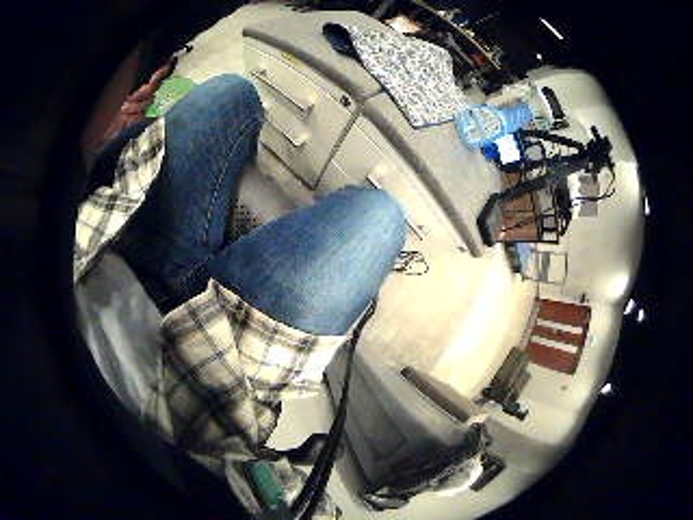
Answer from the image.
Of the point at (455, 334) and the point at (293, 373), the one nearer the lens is the point at (293, 373).
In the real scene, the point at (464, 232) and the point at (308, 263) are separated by 31.2 cm, point to point.
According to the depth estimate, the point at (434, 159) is 24.5 cm from the camera.
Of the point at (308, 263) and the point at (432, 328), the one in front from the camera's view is the point at (308, 263).
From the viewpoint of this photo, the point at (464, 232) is 29.9 cm away.
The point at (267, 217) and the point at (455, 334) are 151.4 cm apart.
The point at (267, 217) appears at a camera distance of 32.3 cm.
